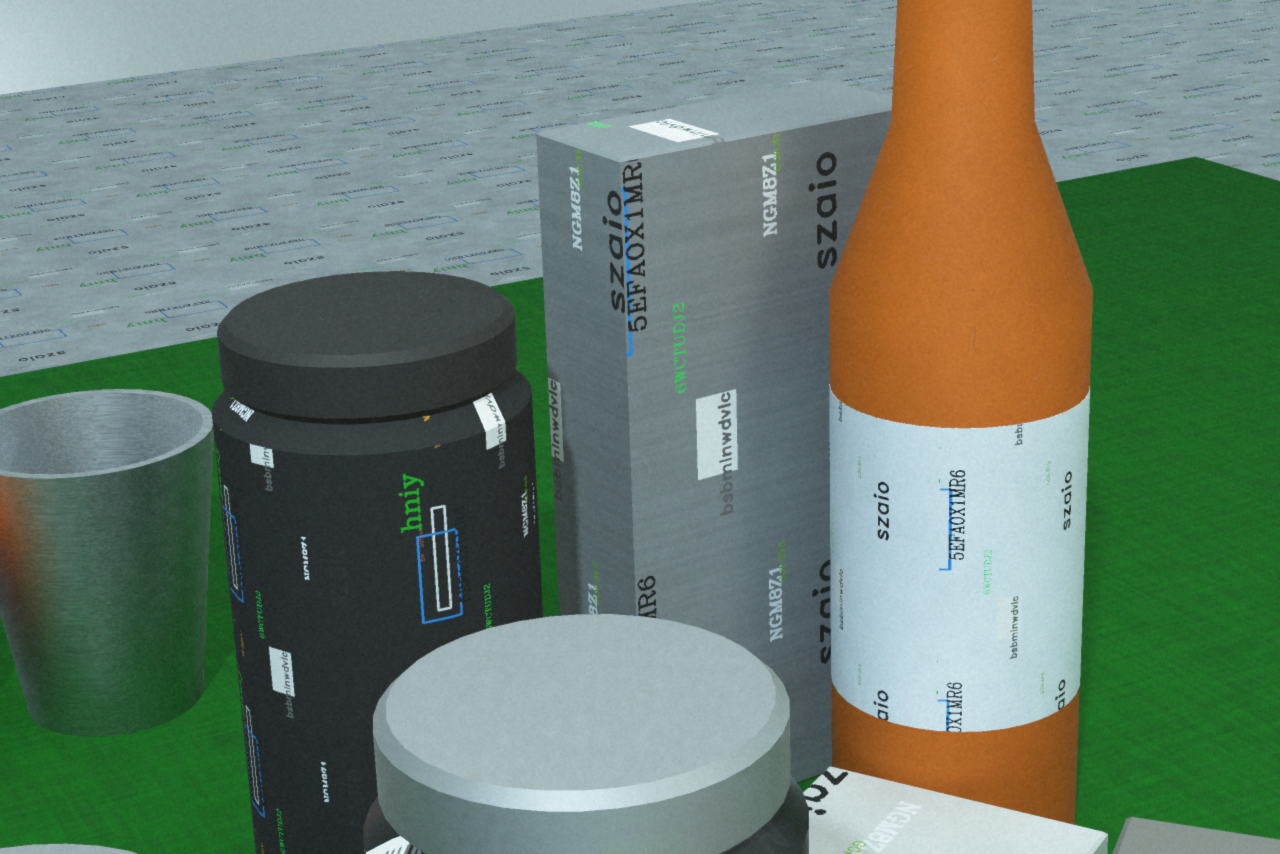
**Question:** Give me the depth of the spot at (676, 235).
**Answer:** 0.548 m or so.

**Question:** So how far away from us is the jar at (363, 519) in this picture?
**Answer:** 0.495 m, roughly.

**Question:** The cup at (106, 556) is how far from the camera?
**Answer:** That's 0.631 m.

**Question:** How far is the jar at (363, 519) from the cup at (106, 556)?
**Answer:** About 0.160 m, straight-line.

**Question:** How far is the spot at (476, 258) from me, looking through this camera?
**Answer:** Roughly 3.678 m from the viewpoint.

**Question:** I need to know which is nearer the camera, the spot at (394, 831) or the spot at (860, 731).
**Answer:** the spot at (394, 831)

